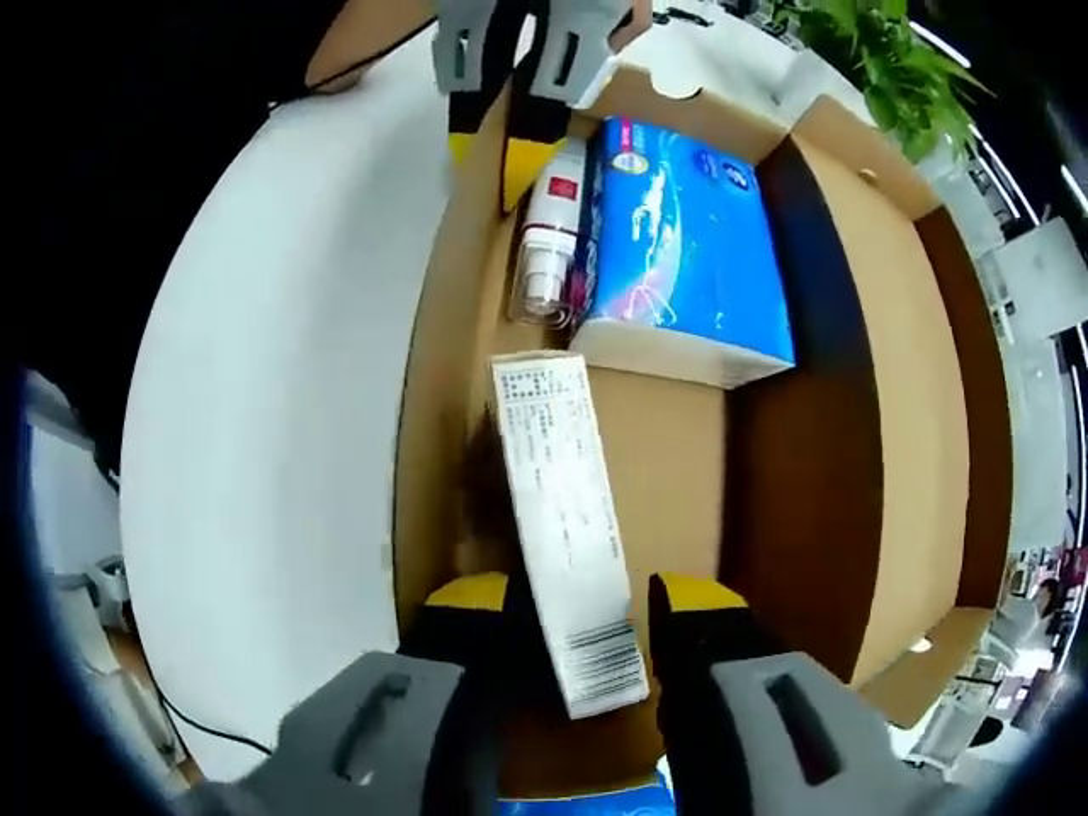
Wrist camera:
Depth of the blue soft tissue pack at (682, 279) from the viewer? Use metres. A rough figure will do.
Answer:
0.13 metres
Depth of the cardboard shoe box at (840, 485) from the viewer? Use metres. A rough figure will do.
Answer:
0.11 metres
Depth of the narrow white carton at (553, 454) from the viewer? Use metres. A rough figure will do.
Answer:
0.10 metres
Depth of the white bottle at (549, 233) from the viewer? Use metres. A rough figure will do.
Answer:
0.15 metres
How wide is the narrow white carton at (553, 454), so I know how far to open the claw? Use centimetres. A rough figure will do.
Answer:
3 centimetres
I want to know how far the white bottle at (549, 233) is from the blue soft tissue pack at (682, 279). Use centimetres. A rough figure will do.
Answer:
6 centimetres
